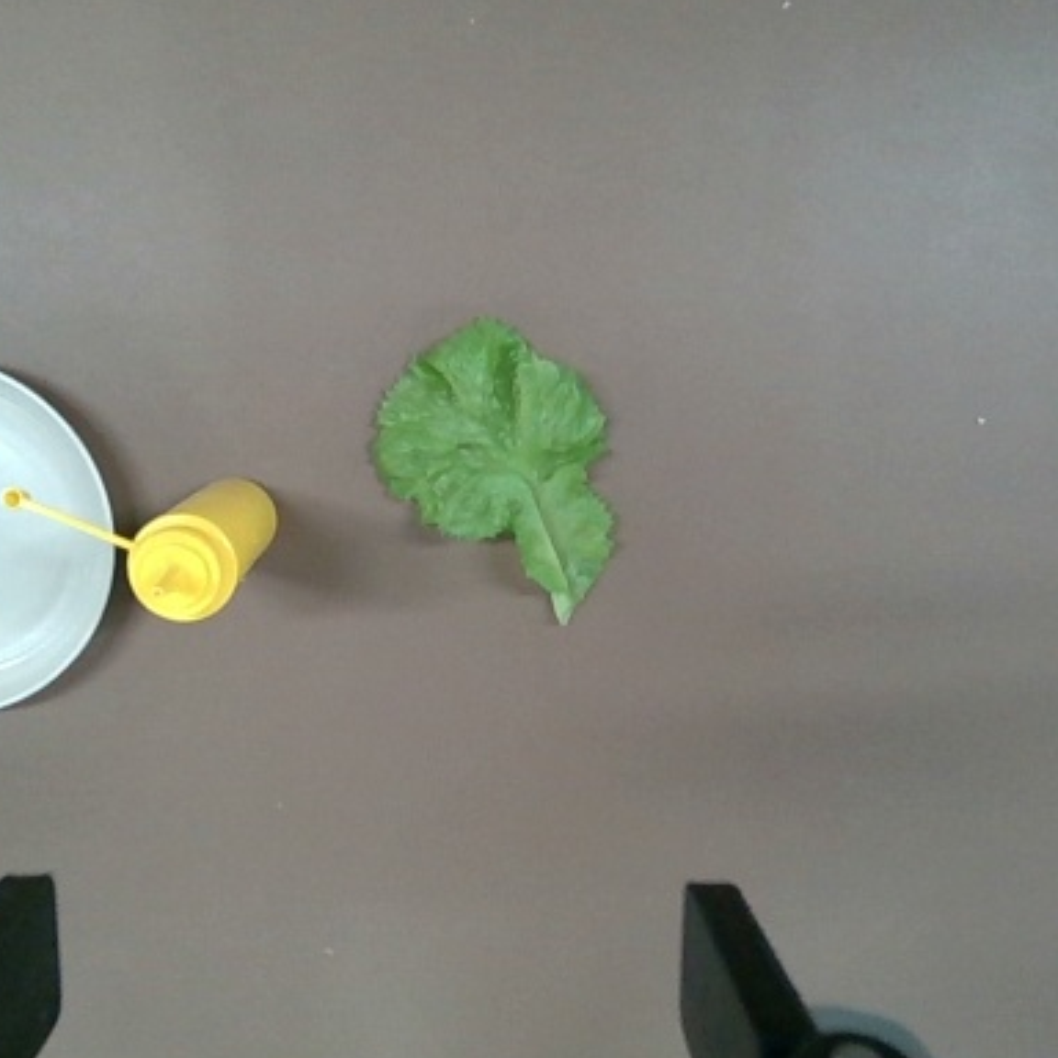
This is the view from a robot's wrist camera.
How far does the camera sit from the lettuce? Write numbers in words.
fifty-seven centimetres
is the lettuce thinner than 7 centimetres across
Reply YES or NO.
NO
